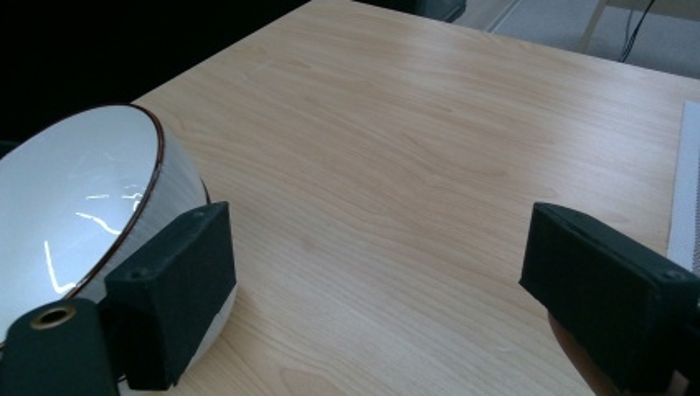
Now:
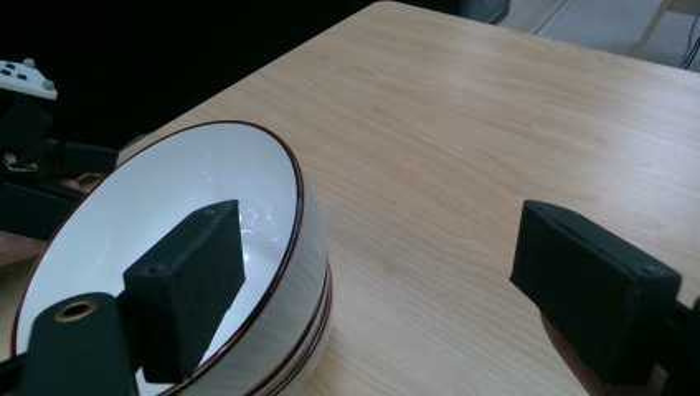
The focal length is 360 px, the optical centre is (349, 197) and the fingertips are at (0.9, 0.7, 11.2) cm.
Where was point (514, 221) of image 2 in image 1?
[427, 198]
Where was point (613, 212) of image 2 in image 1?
[516, 184]
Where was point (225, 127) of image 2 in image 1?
[114, 111]
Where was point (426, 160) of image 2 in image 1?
[351, 145]
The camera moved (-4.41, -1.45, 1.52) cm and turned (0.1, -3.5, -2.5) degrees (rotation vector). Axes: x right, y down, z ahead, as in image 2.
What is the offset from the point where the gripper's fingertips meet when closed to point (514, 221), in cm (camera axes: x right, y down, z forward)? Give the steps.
Same point in image 1: (427, 198)
Lens distortion: small
Without the rotation = (427, 198) rotated by (-0.1, 3.5, 2.5) degrees = (450, 203)
Parallax in x = 450 - 514 = -64 px
Pixels from centre = 450 - 349 = 101 px
Depth = (focal length * move right - pixels from centre * move ahead) / parallax = (360 * (-4.41) - 101 * 1.52) / (-64) = (-1587.6 - 153.52) / (-64) = -1741.12 / (-64) = 27.2 cm
Right of the camera = (x - centre x) * depth / focal length = (514 - 349) * 27.2 / 360 = 12.5 cm
Down from the camera = (y - centre y) * depth / focal length = (221 - 197) * 27.2 / 360 = 1.8 cm
Offset = (right, down, depth) - fingertips = (12.5, 1.8, 27.2) - (0.9, 0.7, 11.2) = (11.6, 1.1, 16.0) cm
Is that point where the fingertips would close? no
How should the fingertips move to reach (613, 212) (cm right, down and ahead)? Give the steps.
Same point in image 1: (516, 184)
Lens distortion: small
Without the rotation = (516, 184) rotated by (-0.1, 3.5, 2.5) degrees = (544, 192)
Parallax in x = 544 - 613 = -69 px
Pixels from centre = 544 - 349 = 195 px
Depth = (focal length * move right - pixels from centre * move ahead) / parallax = (360 * (-4.41) - 195 * 1.52) / (-69) = (-1587.6 - 296.4) / (-69) = -1884 / (-69) = 27.3 cm
Right of the camera: about 20.2 cm
Down from the camera: about 1.1 cm
Offset = (right, down, depth) - fingertips = (20.2, 1.1, 27.3) - (0.9, 0.7, 11.2) = (19.3, 0.4, 16.1) cm
Is that point where the fingertips would close? no
